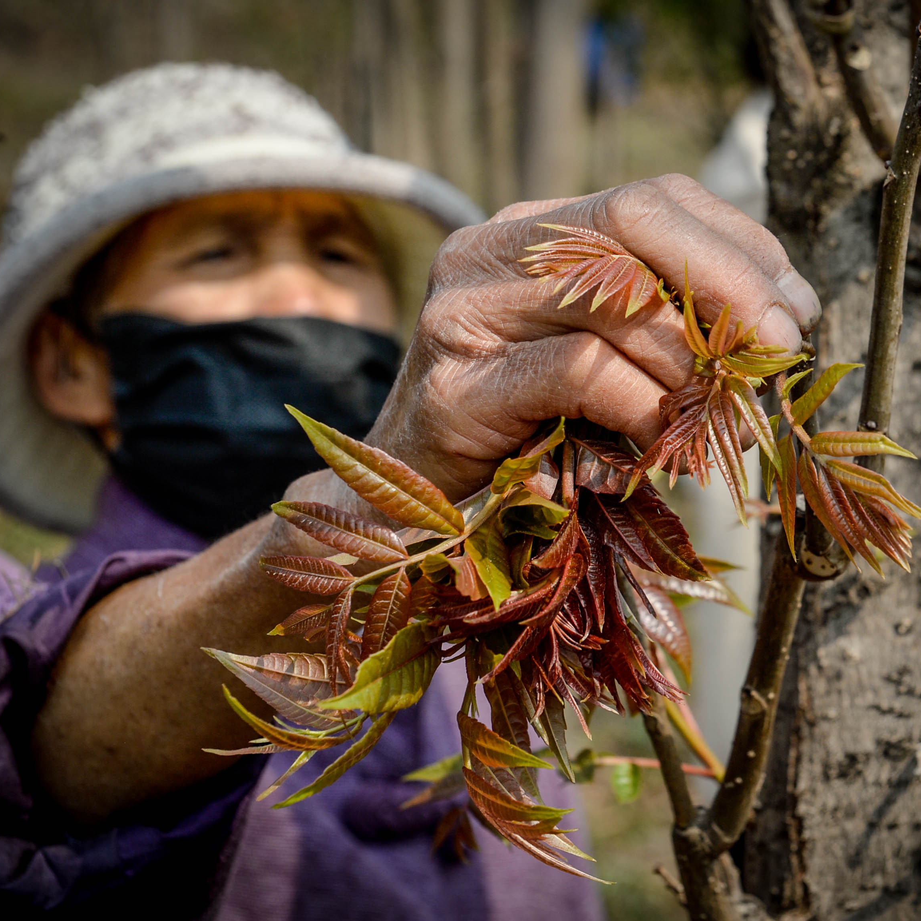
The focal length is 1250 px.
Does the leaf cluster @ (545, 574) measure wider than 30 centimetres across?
no
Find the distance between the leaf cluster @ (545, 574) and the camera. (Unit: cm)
Roughly 29.3 centimetres.
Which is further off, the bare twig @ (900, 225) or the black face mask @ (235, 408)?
I think the black face mask.
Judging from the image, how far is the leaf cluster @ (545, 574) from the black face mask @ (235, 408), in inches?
Looks like 14.7 inches.
